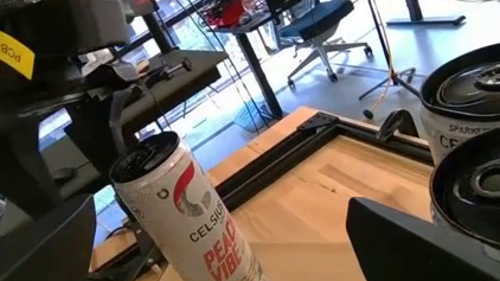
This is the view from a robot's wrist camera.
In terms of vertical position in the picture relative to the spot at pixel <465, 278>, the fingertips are further up.
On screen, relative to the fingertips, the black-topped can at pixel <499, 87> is higher.
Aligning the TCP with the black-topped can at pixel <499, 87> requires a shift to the right.
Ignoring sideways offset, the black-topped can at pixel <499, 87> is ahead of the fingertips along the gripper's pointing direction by 0.04 meters.
